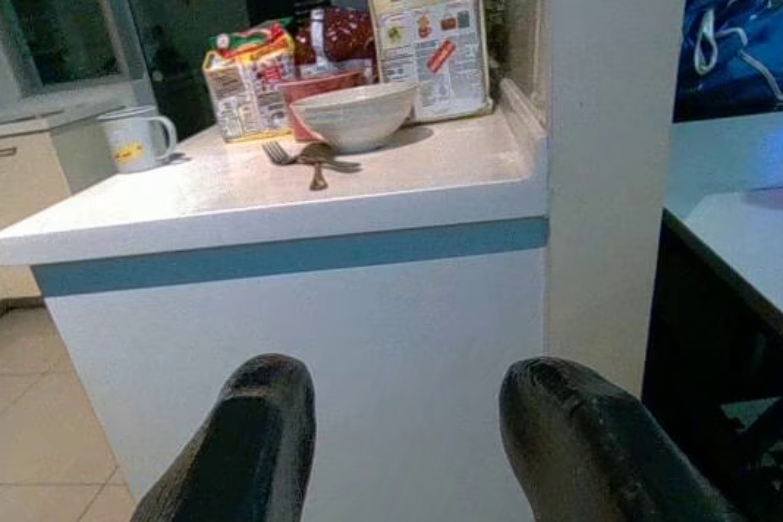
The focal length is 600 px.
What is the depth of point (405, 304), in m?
0.59
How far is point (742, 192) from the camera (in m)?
0.63
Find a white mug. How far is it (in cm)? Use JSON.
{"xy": [140, 147], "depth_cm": 82.4}
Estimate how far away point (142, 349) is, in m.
0.67
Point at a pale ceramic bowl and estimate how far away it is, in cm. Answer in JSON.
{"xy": [336, 123], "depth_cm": 67.9}
